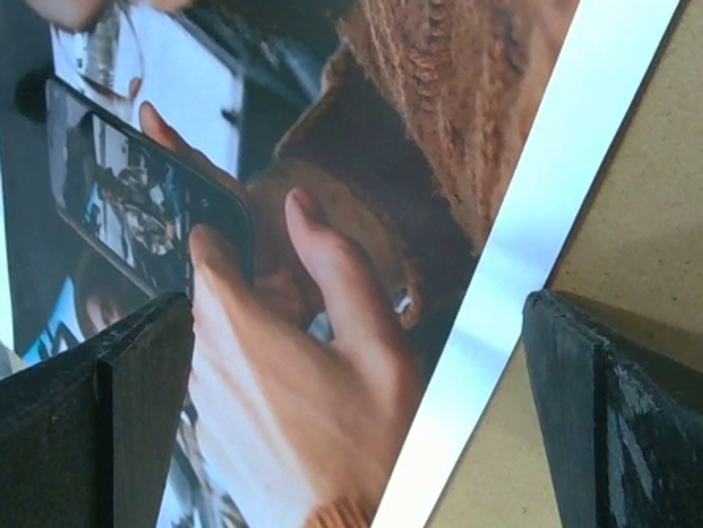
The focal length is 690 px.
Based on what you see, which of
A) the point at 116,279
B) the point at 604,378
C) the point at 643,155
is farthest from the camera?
the point at 116,279

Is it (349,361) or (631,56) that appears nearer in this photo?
(631,56)

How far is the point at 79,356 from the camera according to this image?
0.106 metres

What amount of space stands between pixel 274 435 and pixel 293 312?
0.201 feet

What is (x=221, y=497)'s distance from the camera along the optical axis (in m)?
0.309

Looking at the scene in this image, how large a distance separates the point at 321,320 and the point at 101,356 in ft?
0.359

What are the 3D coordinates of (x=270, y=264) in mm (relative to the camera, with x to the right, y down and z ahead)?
(-25, 0, 218)

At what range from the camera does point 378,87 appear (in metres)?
0.162

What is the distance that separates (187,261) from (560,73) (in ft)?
0.537

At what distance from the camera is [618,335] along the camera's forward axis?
0.113 meters

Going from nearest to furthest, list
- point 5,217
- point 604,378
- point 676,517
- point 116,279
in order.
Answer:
point 676,517 → point 604,378 → point 116,279 → point 5,217

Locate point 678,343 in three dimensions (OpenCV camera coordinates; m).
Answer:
(0.064, 0.016, 0.133)

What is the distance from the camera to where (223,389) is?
271 millimetres

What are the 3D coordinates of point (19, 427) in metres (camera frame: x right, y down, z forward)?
(-0.037, 0.018, 0.079)

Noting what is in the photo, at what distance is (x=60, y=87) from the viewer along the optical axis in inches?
10.90

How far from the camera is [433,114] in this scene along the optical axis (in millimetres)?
153

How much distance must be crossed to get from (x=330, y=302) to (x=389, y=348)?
23 mm

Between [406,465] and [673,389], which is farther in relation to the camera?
[406,465]

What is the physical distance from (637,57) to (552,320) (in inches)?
1.97

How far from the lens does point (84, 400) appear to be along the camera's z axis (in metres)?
0.094

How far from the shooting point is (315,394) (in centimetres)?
22.7

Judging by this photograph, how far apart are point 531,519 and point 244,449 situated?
0.133 meters

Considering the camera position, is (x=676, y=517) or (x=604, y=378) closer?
(x=676, y=517)
